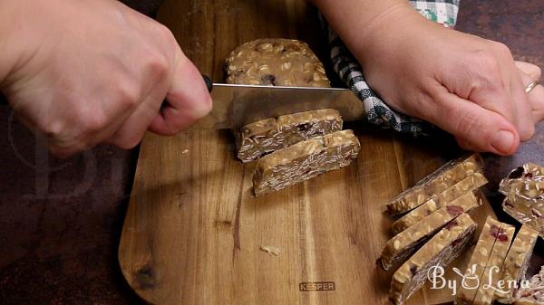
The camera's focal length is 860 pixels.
The estimated depth of the kitchen knife located at (274, 103) from the camera is 0.89 meters.
